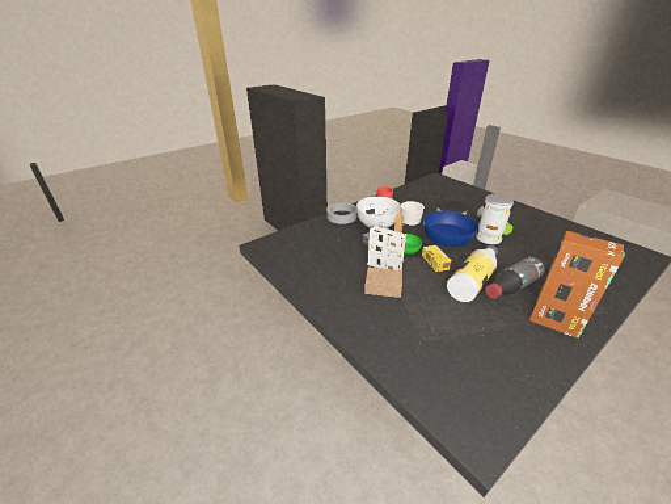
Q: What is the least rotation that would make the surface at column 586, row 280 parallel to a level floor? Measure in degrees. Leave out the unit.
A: 90
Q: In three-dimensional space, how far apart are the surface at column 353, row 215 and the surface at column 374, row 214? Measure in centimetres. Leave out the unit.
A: 6.6
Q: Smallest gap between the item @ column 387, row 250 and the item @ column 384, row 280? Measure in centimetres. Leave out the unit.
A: 2.1
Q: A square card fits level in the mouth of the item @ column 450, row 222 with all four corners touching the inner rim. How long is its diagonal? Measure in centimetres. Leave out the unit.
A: 13.9
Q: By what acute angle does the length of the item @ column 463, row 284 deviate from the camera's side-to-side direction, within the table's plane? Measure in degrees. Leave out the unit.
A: 51
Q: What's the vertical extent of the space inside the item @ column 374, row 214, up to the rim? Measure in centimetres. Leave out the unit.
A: 5.7
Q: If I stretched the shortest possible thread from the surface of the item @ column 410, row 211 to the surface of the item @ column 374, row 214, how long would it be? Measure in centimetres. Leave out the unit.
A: 1.4
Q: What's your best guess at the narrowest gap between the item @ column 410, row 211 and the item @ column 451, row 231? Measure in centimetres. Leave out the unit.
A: 2.1
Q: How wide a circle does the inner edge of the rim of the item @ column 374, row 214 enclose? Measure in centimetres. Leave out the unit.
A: 11.9
